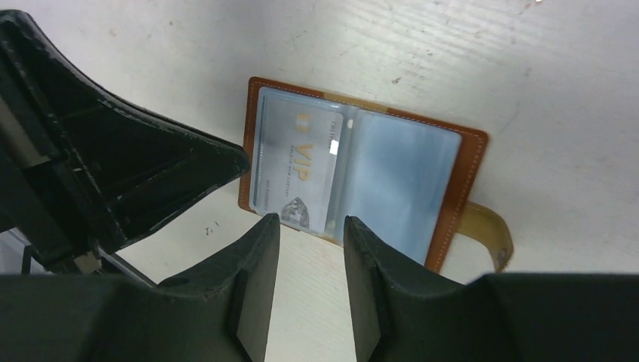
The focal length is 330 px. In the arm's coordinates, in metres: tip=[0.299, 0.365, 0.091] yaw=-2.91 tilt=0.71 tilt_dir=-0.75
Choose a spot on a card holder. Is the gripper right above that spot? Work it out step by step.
Card holder: at (358, 158)
Spot straight below the gripper: (359, 179)
Offset right in the picture ≈ -0.002 m
Offset up in the picture ≈ 0.014 m
Picture right, in the arm's axes = (cos(yaw), sin(yaw)) = (cos(-2.91), sin(-2.91)) = (-0.973, -0.230)
Picture up, in the arm's axes = (-sin(yaw), cos(yaw)) = (0.230, -0.973)
Move = offset right × picture right + offset up × picture up = -0.002 × (-0.973, -0.230) + 0.014 × (0.230, -0.973) = (0.005, -0.013) m
Target = tip + move = (0.299, 0.365) + (0.005, -0.013) = (0.304, 0.352) m
Length of the move = √(0.005² + (-0.013)²) = 0.014 m
Lined up (within 0.02 m)? 0.014 < 0.02, so yes
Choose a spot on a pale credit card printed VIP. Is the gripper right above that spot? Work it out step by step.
Pale credit card printed VIP: at (300, 128)
Spot straight below the gripper: (359, 179)
Offset right in the picture ≈ -0.042 m
Offset up in the picture ≈ 0.030 m
Picture right, in the arm's axes = (cos(yaw), sin(yaw)) = (cos(-2.91), sin(-2.91)) = (-0.973, -0.230)
Picture up, in the arm's axes = (-sin(yaw), cos(yaw)) = (0.230, -0.973)
Move = offset right × picture right + offset up × picture up = -0.042 × (-0.973, -0.230) + 0.030 × (0.230, -0.973) = (0.048, -0.020) m
Target = tip + move = (0.299, 0.365) + (0.048, -0.020) = (0.347, 0.345) m
Length of the move = √(0.048² + (-0.020)²) = 0.052 m
Lined up (within 0.02 m)? 0.052 ≥ 0.02, so no
